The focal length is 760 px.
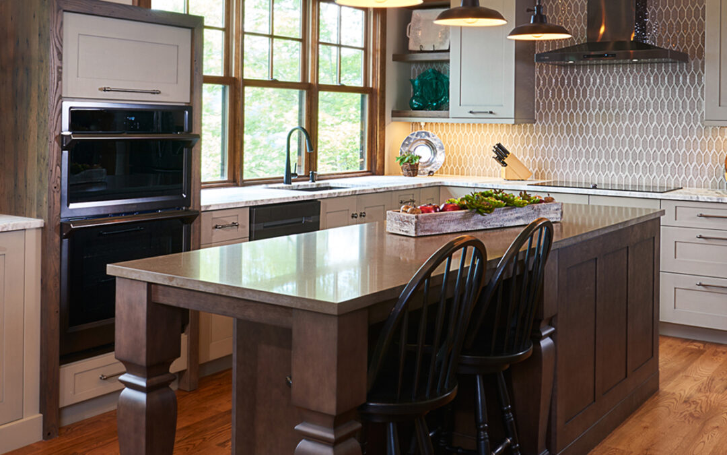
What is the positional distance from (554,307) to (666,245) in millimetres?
2476

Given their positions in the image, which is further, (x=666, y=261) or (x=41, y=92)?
(x=666, y=261)

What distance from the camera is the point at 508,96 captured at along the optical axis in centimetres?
571

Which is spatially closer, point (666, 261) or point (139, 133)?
point (139, 133)

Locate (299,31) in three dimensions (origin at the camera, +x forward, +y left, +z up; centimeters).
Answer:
(537, 45, 138)

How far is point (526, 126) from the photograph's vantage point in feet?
20.1

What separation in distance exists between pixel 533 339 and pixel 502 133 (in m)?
3.76

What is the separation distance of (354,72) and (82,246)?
3204mm

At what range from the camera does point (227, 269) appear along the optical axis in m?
2.20

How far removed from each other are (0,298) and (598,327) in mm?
2463

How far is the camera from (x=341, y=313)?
5.80ft

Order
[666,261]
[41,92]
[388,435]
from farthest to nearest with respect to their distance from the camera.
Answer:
[666,261] > [41,92] > [388,435]

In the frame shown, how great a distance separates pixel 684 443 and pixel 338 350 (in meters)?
2.21

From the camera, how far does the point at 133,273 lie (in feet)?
7.06

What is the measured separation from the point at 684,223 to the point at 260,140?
111 inches

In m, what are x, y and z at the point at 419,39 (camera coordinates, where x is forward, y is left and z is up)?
(6.21, -0.46, 1.53)

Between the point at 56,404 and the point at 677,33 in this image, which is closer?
the point at 56,404

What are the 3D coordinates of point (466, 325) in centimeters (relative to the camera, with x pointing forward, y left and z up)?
(213, -29, -27)

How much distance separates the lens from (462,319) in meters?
2.09

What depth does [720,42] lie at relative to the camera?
4.89 m

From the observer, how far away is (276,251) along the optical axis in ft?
8.41

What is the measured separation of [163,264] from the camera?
2.24 meters

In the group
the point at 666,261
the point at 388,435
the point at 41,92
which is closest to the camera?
the point at 388,435
